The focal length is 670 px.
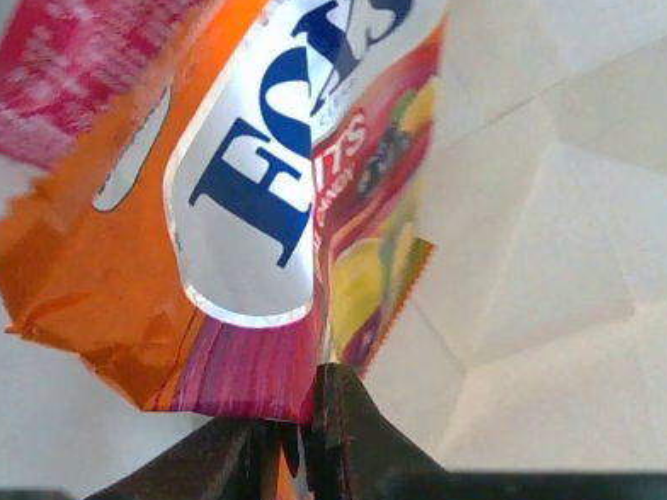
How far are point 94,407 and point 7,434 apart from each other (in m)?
0.024

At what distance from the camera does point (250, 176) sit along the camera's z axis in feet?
0.356

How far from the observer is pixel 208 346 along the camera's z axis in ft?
0.349

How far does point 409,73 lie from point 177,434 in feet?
0.421

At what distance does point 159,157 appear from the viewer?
0.106 metres

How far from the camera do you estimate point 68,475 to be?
0.606ft

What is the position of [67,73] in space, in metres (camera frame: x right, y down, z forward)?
(-0.065, -0.043, 0.167)

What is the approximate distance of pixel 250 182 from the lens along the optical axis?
0.356 feet

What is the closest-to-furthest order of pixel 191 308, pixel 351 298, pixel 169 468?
pixel 169 468, pixel 191 308, pixel 351 298

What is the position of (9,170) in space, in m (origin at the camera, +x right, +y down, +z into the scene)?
(-0.086, -0.021, 0.180)

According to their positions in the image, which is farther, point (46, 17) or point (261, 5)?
point (46, 17)

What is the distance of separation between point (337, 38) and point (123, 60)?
0.068m

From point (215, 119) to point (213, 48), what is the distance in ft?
0.038

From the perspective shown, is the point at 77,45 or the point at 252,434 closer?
the point at 252,434

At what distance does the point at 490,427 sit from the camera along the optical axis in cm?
29.9

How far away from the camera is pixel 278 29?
0.115 metres

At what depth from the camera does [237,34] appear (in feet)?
0.363
